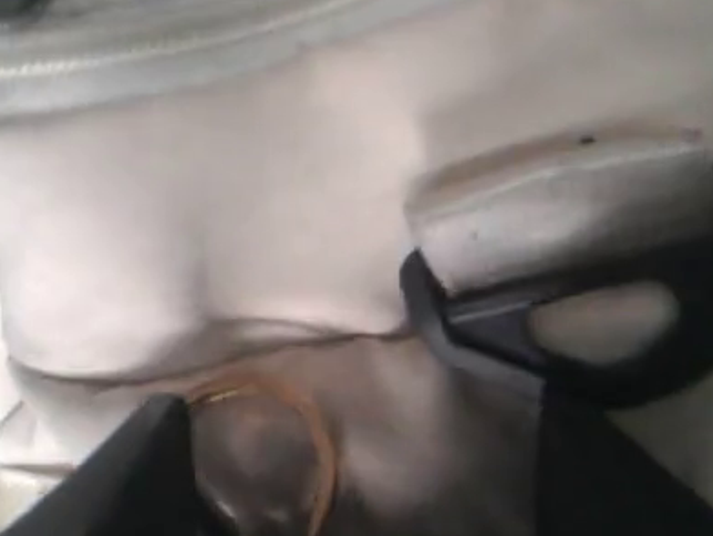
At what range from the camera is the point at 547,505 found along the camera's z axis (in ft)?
0.36

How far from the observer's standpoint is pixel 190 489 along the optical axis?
11.5cm

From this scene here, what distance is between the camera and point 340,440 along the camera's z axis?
0.391 ft

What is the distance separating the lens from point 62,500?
9.0cm

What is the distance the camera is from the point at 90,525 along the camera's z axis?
8.5 cm

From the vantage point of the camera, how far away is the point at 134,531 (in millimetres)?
92
